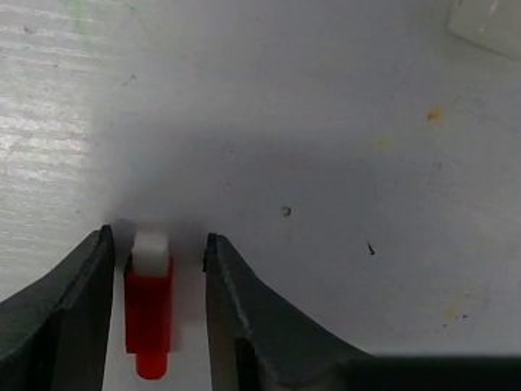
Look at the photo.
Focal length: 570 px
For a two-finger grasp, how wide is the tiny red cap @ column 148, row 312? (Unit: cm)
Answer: 1.2 cm
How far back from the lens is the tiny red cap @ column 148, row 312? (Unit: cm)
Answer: 14.7 cm
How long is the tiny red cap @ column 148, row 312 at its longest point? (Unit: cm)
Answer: 4.2 cm
